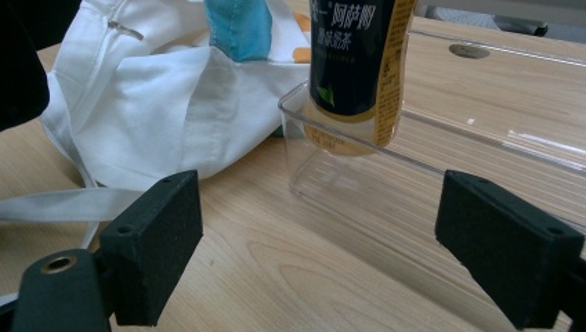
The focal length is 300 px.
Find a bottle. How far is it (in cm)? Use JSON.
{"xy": [358, 26], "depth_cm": 14.0}
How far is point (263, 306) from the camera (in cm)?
17.6
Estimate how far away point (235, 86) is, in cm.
22.8
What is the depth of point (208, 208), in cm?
23.0
